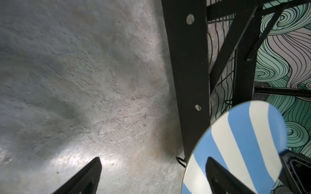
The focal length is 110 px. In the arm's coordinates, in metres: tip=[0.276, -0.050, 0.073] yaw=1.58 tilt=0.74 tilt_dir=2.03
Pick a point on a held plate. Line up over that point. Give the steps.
Held plate: pixel (239, 147)
Where the gripper would land: (122, 132)
Gap right in the picture ≈ 0.135 m
Gap up in the picture ≈ -0.027 m
Picture right, in the arm's axes = (cos(yaw), sin(yaw)) = (cos(1.58), sin(1.58)) = (-0.009, 1.000)
Picture up, in the arm's axes = (-sin(yaw), cos(yaw)) = (-1.000, -0.009)
Move = gap right × picture right + gap up × picture up = 0.135 × (-0.009, 1.000) + (-0.027) × (-1.000, -0.009) = (0.026, 0.135) m
Goal = tip + move = (0.276, -0.050) + (0.026, 0.135) = (0.302, 0.085) m
Distance to move = √(0.026² + 0.135²) = 0.137 m
Lined up already (within 0.02 m)? 0.137 ≥ 0.02, so no
